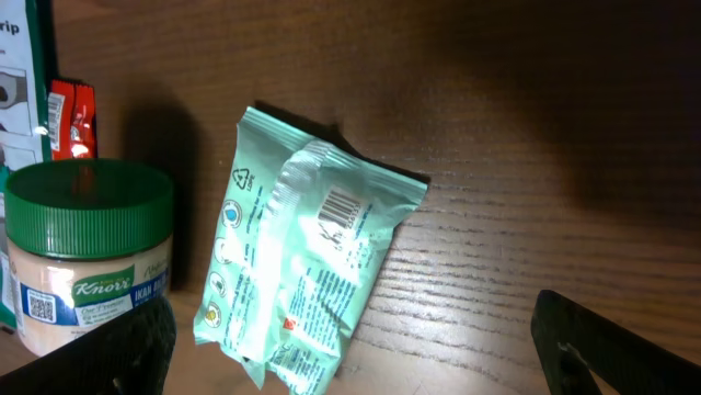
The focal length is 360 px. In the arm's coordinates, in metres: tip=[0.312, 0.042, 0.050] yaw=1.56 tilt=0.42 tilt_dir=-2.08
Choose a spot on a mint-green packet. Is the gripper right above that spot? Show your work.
Mint-green packet: pixel (308, 263)
Going straight down, the gripper lands at: (402, 246)
Gap right in the picture ≈ -0.035 m
Gap up in the picture ≈ -0.005 m
Picture right, in the arm's axes = (cos(yaw), sin(yaw)) = (cos(1.56), sin(1.56)) = (0.011, 1.000)
Picture up, in the arm's axes = (-sin(yaw), cos(yaw)) = (-1.000, 0.011)
Move = gap right × picture right + gap up × picture up = -0.035 × (0.011, 1.000) + (-0.005) × (-1.000, 0.011) = (0.005, -0.035) m
Target = tip + move = (0.312, 0.042) + (0.005, -0.035) = (0.317, 0.007) m
Distance to move = √(0.005² + (-0.035)²) = 0.035 m
Lined up (within 0.02 m)? 0.035 ≥ 0.02, so no
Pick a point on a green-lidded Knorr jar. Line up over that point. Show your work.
Green-lidded Knorr jar: pixel (89, 258)
Going straight down, the gripper lands at: (402, 246)
Gap right in the picture ≈ -0.123 m
Gap up in the picture ≈ -0.005 m
Picture right, in the arm's axes = (cos(yaw), sin(yaw)) = (cos(1.56), sin(1.56)) = (0.011, 1.000)
Picture up, in the arm's axes = (-sin(yaw), cos(yaw)) = (-1.000, 0.011)
Move = gap right × picture right + gap up × picture up = -0.123 × (0.011, 1.000) + (-0.005) × (-1.000, 0.011) = (0.004, -0.123) m
Target = tip + move = (0.312, 0.042) + (0.004, -0.123) = (0.316, -0.081) m
Distance to move = √(0.004² + (-0.123)²) = 0.123 m
Lined up before moving (within 0.02 m)? 0.123 ≥ 0.02, so no
